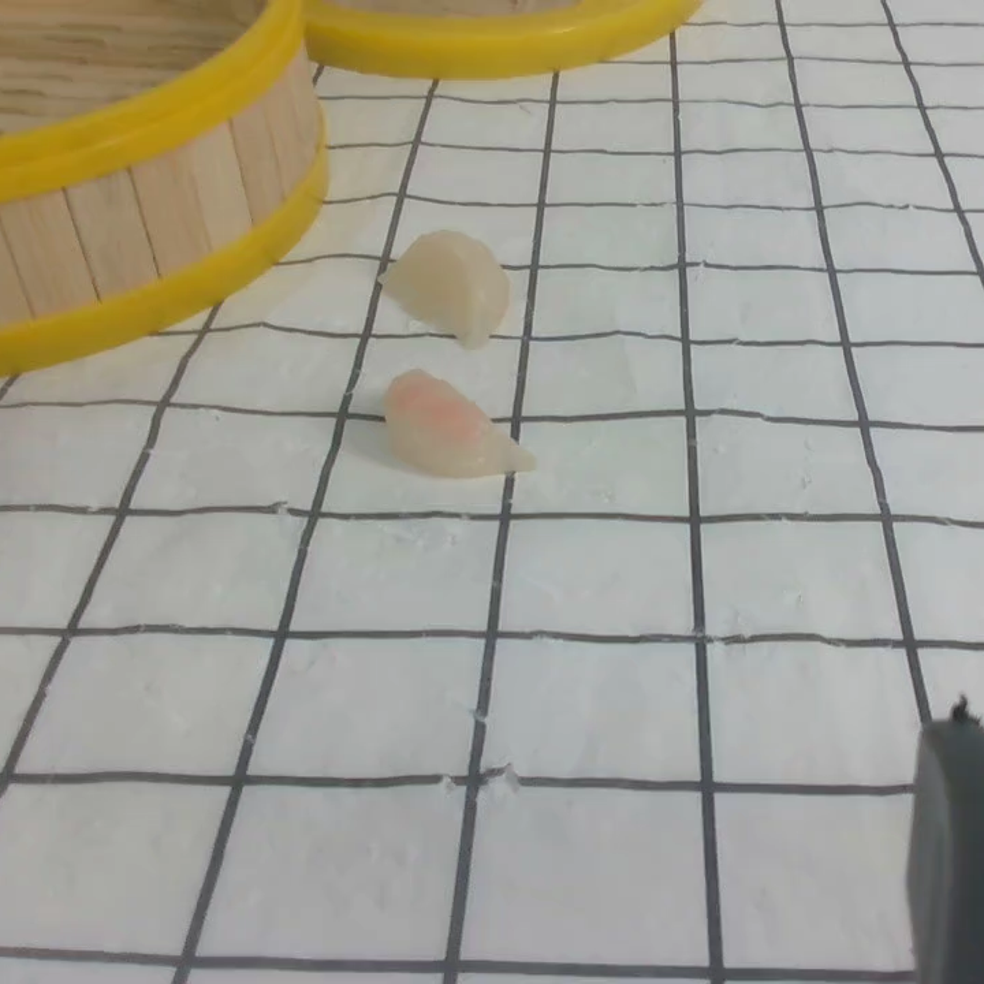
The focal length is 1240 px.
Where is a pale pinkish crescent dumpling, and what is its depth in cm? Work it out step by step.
Position in the image: (447, 435)
Edge pixels: (386, 393), (496, 475)
Apparent size = sqrt((496 - 386)^2 + (475 - 393)^2) = 137 px
Real size: about 3.7 cm
Distance from the camera = focal length * real size / apparent size = 1240 * 3.7 / 137 = 33.5 cm
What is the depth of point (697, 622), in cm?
28.3
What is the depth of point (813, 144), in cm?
45.6
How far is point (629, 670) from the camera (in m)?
0.273
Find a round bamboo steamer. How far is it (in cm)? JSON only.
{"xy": [53, 258], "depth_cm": 34.0}
